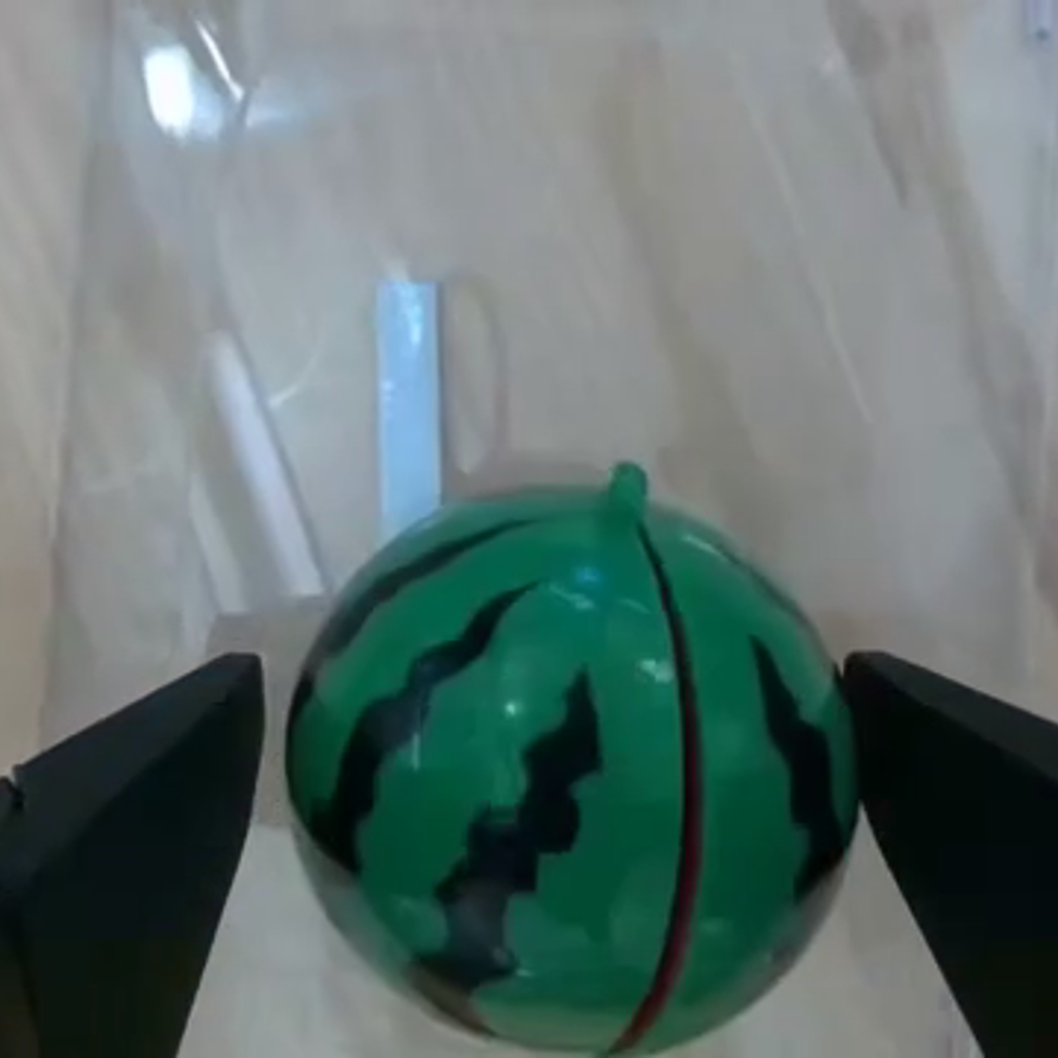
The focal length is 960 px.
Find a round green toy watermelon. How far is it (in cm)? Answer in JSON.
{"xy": [568, 736], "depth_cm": 8.3}
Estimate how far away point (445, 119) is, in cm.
15.0
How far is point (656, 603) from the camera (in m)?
0.087
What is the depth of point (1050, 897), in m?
0.075
